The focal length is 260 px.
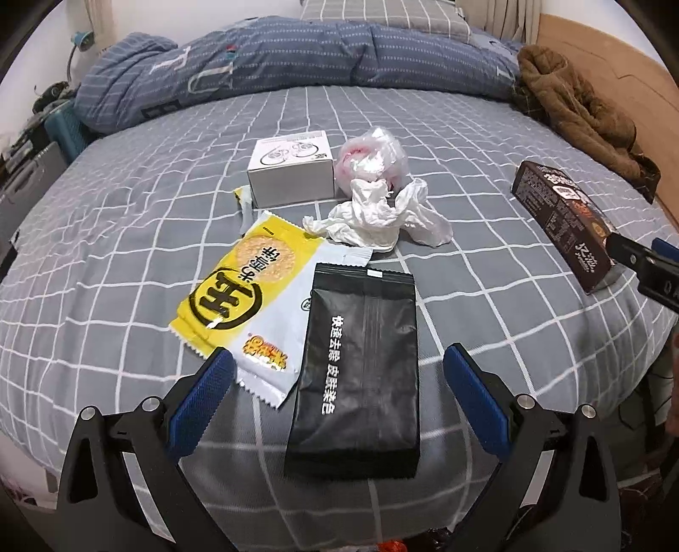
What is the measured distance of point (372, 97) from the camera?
52.7cm

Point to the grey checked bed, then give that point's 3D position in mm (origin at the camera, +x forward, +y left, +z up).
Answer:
(127,237), at (189, 202, 40)

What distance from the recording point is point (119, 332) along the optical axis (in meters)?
0.13

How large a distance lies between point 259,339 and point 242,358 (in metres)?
0.01

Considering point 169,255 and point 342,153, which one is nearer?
point 169,255

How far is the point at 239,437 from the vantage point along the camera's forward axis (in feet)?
0.34

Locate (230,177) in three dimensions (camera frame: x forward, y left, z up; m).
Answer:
(0.252, 0.116, 0.110)

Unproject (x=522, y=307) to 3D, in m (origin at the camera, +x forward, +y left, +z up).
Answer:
(0.141, -0.123, -0.019)

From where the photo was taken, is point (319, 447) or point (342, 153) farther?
point (342, 153)

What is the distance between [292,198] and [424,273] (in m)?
0.13

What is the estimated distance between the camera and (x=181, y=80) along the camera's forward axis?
0.49 metres

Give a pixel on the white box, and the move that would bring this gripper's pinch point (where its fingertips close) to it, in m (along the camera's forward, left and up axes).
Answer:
(293,169), offset (0.063, 0.035, 0.122)

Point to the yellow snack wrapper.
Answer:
[238,292]

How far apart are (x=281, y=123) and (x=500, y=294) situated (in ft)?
1.31

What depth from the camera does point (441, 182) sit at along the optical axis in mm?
240

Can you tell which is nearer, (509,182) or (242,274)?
(242,274)

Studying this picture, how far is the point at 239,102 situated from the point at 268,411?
2.301 ft

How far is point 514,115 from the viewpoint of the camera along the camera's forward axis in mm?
569

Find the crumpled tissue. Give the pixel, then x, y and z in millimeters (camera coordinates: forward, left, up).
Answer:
(382, 216), at (159, -28, 39)

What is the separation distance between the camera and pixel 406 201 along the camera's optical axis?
0.16 meters

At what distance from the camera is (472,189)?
9.24 inches

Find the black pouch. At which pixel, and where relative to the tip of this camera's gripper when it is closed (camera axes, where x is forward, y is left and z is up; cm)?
(361, 374), offset (-1.1, -1.2, -1.1)

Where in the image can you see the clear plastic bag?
(374, 156)
